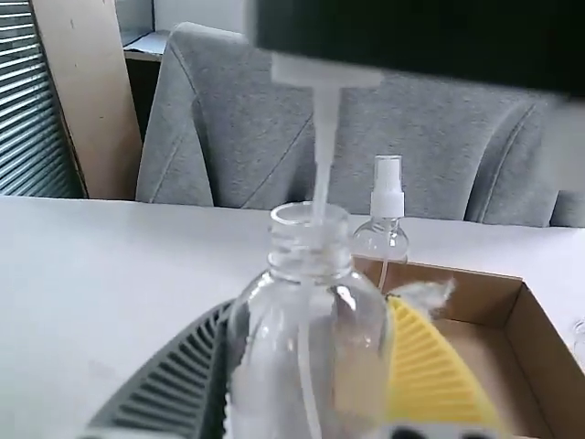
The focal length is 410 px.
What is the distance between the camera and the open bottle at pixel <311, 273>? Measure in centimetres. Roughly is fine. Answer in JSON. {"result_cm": 10}
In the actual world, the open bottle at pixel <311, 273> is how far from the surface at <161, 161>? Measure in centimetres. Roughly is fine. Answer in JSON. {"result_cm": 43}
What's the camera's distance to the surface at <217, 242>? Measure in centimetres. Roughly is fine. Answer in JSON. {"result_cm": 43}
